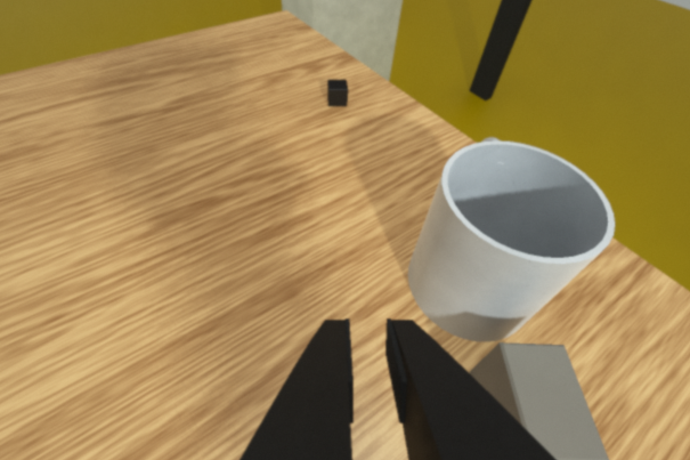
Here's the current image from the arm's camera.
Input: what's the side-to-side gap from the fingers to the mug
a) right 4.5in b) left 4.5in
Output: a)
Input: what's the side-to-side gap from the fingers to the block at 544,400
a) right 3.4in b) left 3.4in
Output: a)
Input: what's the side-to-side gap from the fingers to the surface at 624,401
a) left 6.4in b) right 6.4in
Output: b)
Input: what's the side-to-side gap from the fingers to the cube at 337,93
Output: Left 0.4in
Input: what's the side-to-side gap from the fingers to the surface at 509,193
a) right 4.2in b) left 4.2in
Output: a)
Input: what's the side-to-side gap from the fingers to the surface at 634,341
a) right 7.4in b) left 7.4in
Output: a)
